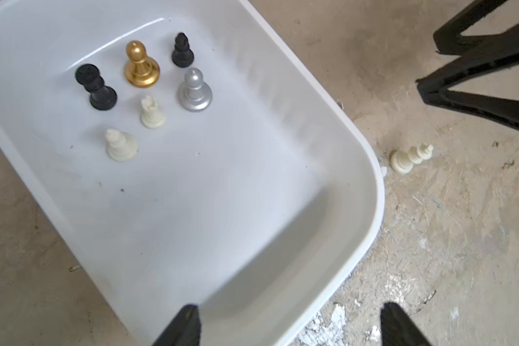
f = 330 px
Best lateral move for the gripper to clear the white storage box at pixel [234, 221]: right.
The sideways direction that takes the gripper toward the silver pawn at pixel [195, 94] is left.
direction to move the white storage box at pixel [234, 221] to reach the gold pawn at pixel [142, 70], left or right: left
